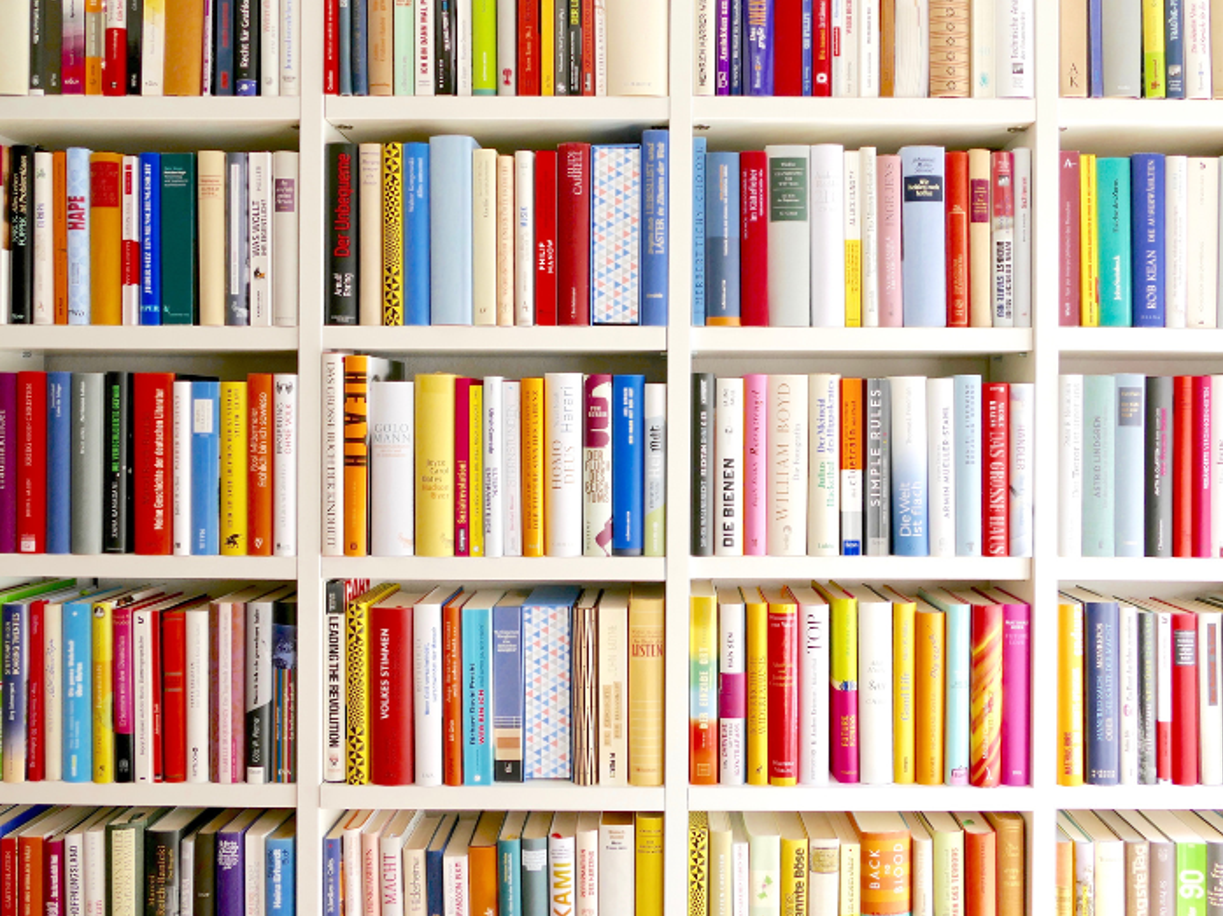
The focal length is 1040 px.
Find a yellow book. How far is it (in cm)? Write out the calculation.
Pixel: (757, 687)
Edge pixels: (756, 587), (757, 785)
Size in the image = sqrt((757 - 756)^2 + (785 - 587)^2) = 198 px
True size ≈ 22.7 cm
Depth = focal length * true size / size in the image = 1040 * 22.7 / 198 = 119.2 cm
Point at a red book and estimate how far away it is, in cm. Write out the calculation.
Pixel: (573, 233)
Edge pixels: (573, 144), (573, 324)
Size in the image = 324 - 144 = 180 px
True size ≈ 20.6 cm
Depth = focal length * true size / size in the image = 1040 * 20.6 / 180 = 119.0 cm
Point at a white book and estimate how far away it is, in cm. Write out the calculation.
Pixel: (493, 466)
Edge pixels: (493, 377), (493, 556)
Size in the image = 556 - 377 = 179 px
True size ≈ 20.4 cm
Depth = focal length * true size / size in the image = 1040 * 20.4 / 179 = 118.5 cm
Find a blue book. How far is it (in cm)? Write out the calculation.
Pixel: (656, 226)
Edge pixels: (656, 130), (656, 324)
Size in the image = 324 - 130 = 194 px
True size ≈ 22.0 cm
Depth = focal length * true size / size in the image = 1040 * 22.0 / 194 = 117.9 cm
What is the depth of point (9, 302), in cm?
119.7
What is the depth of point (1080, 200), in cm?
119.5
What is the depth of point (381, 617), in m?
1.198
